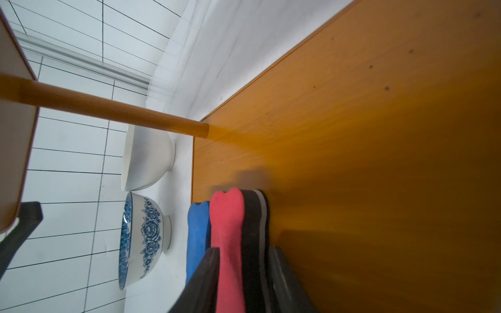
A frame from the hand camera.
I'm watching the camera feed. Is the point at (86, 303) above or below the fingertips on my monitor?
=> below
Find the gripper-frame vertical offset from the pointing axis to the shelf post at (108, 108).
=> up by 2.3 inches
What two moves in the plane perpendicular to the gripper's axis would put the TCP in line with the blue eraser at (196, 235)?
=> left by 1.4 inches / down by 0.8 inches
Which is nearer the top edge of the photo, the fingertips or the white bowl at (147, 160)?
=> the white bowl at (147, 160)
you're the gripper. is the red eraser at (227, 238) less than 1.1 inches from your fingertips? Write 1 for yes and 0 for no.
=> 1
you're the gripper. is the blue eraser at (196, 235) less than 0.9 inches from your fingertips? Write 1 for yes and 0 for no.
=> 0
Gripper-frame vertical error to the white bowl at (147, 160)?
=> down by 1.1 inches
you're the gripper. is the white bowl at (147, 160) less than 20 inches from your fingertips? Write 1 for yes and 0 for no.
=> 1
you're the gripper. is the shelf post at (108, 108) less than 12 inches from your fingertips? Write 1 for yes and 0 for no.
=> 1
